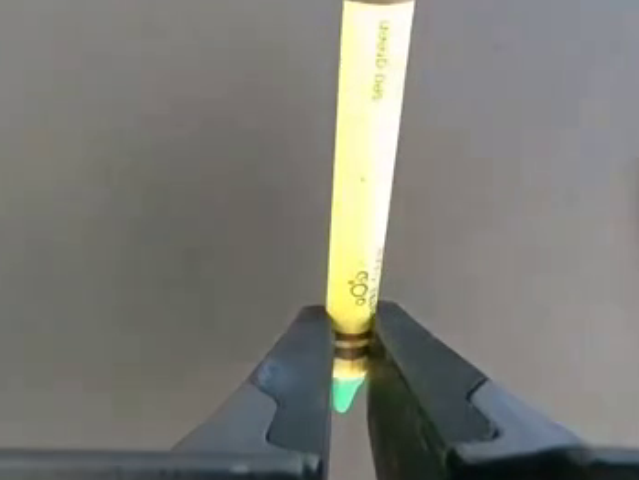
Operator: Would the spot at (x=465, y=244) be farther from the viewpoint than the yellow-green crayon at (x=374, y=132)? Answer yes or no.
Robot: Yes
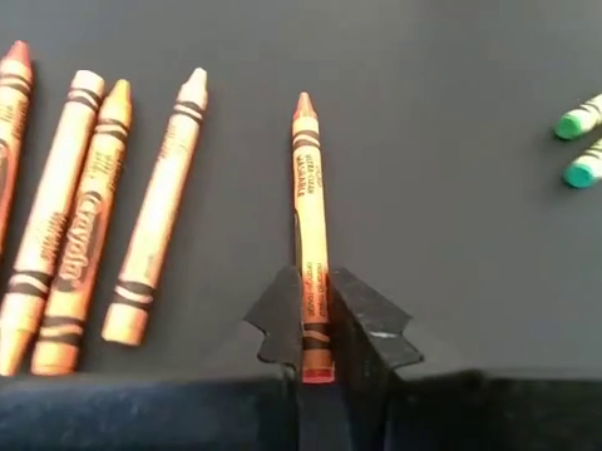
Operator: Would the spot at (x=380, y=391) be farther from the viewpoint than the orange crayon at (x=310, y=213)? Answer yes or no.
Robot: No
